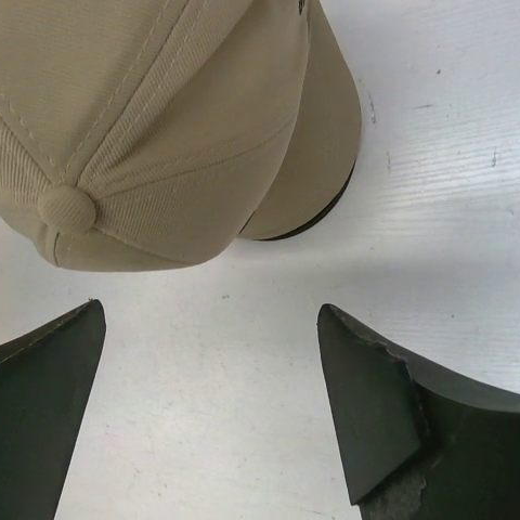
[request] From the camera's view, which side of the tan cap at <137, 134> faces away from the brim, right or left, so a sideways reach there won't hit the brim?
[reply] Left
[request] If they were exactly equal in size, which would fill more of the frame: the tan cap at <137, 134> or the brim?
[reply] The tan cap
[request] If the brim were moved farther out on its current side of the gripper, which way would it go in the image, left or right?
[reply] Right
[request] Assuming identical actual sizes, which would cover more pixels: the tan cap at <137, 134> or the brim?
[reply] The tan cap
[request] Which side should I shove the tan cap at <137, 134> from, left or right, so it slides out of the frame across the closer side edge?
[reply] Right
